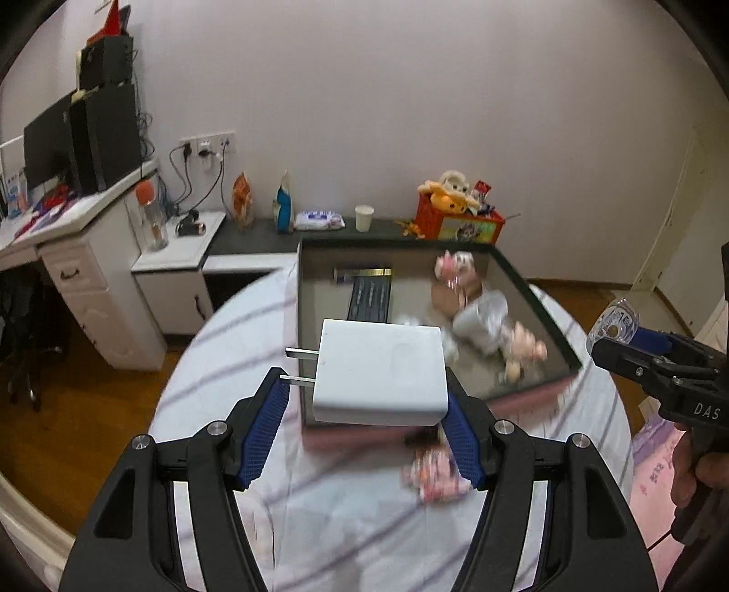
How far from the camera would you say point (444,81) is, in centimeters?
81.5 centimeters
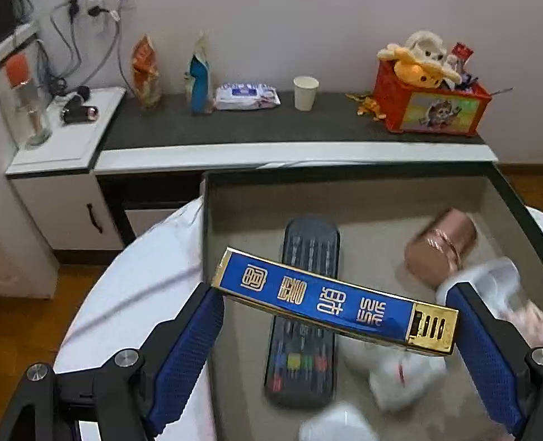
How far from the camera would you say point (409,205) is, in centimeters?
31.5 centimeters
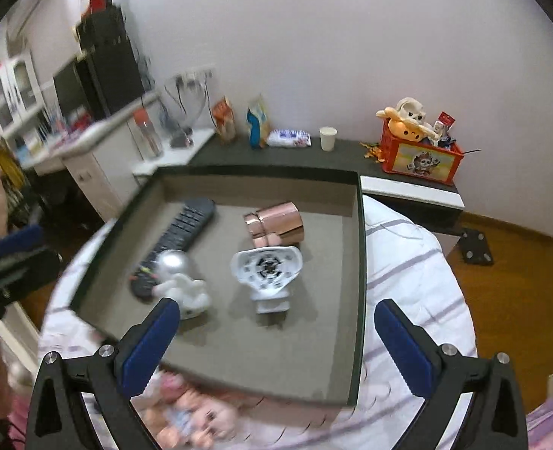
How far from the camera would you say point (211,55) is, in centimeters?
84.1 centimeters
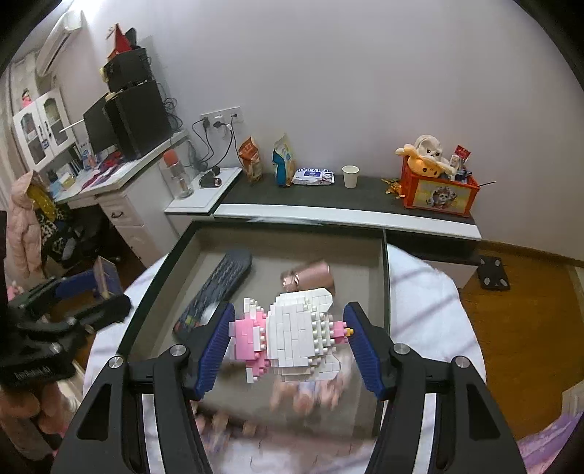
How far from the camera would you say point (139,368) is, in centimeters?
6.2 centimeters
